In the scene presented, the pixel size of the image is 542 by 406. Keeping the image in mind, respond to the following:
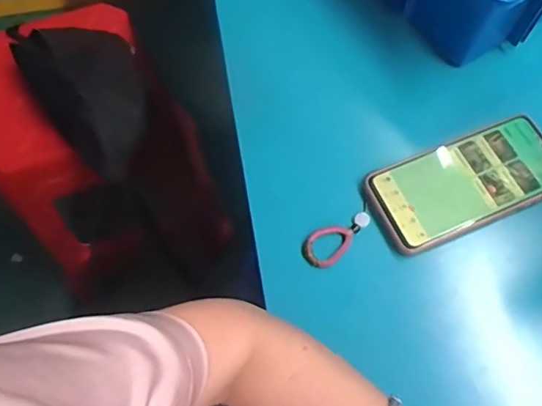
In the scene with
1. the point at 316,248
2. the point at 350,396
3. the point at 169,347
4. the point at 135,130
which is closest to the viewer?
the point at 169,347

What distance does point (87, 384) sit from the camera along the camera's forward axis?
245mm

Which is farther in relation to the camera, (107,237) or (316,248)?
(107,237)

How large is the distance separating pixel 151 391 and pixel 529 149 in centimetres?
37.2

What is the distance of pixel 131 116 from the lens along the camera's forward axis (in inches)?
29.25

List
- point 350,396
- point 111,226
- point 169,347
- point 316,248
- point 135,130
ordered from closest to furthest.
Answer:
1. point 169,347
2. point 350,396
3. point 316,248
4. point 135,130
5. point 111,226

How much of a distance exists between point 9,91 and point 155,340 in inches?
26.55

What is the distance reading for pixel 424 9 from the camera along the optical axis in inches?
19.19

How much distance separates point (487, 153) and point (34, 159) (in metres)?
0.671

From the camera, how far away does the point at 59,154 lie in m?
0.815

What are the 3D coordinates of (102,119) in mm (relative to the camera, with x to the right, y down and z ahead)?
(-244, -120, 738)

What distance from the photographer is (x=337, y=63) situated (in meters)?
0.582

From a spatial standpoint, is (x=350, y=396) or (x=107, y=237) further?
(x=107, y=237)

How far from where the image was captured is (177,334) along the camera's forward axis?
0.303 meters

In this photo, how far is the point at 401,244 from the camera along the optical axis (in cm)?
42.0

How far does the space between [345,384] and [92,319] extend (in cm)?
16.4

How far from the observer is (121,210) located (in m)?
0.810

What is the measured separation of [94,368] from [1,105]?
691mm

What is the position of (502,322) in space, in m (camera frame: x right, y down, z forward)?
(0.229, 0.118, 0.503)

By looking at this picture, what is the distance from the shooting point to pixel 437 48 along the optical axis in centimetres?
50.8

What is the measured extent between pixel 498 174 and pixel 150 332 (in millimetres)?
320

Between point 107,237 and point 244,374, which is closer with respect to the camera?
point 244,374

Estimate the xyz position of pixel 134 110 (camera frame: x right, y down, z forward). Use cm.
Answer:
(-19.8, -13.4, 74.0)
